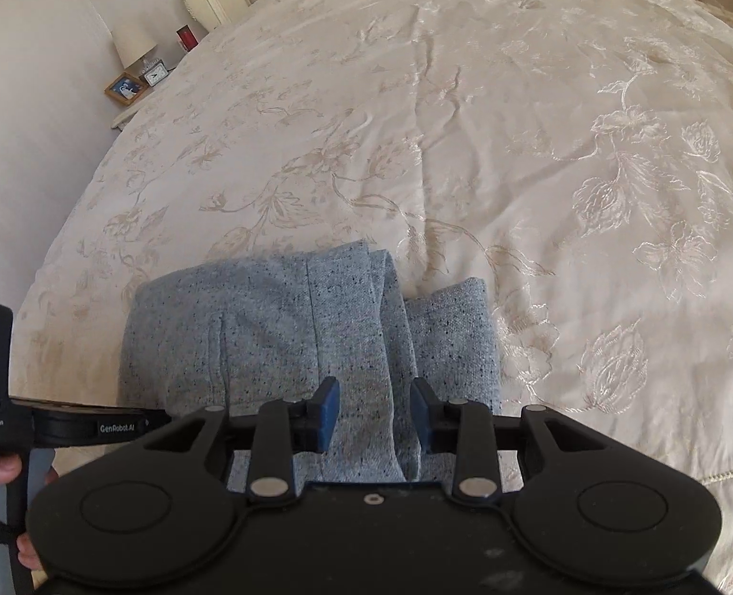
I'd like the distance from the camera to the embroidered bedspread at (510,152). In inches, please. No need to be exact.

11 in

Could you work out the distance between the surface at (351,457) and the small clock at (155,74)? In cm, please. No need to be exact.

189 cm

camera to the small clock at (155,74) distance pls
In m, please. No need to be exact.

1.25 m

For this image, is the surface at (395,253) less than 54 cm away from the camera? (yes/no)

Yes

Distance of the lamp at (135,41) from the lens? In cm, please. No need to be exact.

114 cm

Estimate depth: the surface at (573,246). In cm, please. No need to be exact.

22 cm

